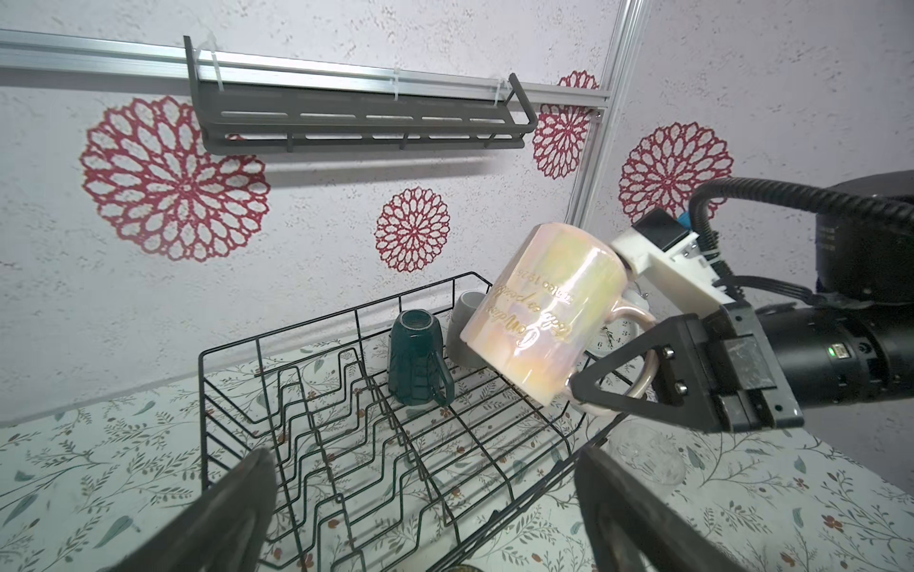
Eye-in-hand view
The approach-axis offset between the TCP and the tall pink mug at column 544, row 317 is 10.5 cm.
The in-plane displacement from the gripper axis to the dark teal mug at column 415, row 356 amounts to 2.6 cm to the left and 18.6 cm down.
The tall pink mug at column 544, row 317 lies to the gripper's right.
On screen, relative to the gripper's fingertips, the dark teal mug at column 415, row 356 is higher.
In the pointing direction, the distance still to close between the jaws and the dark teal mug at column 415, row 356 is 27.6 cm.
